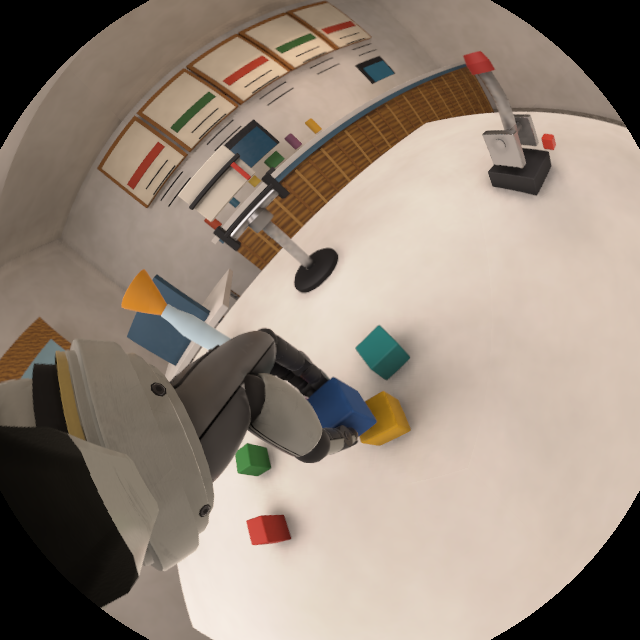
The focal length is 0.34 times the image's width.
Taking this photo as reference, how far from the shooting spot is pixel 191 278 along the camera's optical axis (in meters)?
2.428

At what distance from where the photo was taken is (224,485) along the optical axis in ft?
0.886

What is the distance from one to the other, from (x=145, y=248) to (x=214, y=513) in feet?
9.587

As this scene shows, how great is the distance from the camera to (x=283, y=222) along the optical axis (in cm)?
176.5

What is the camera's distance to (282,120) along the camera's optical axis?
179.1 cm

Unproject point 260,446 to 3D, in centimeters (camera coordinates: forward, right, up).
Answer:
(25.3, -8.0, -17.1)

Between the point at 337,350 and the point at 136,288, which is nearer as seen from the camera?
the point at 337,350

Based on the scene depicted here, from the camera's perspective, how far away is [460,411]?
0.459ft

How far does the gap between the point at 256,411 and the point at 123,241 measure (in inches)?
125.15

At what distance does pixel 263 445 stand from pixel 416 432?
8.42 inches

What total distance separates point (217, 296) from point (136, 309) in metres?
0.873

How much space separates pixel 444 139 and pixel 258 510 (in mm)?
891

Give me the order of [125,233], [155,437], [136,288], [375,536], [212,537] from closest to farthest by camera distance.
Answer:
[155,437] < [375,536] < [212,537] < [136,288] < [125,233]

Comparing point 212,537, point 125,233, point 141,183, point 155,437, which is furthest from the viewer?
point 125,233

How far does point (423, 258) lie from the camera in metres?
0.254

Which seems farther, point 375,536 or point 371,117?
point 371,117

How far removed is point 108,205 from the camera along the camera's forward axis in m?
1.509

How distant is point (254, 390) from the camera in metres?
0.071

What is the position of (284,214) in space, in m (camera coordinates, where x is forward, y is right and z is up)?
(1.731, -0.308, 0.917)

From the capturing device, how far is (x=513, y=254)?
0.161m

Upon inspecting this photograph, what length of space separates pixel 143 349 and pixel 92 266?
1533 millimetres

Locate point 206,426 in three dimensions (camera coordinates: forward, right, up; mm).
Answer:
(48, -30, -28)

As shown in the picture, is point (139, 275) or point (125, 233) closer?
point (139, 275)
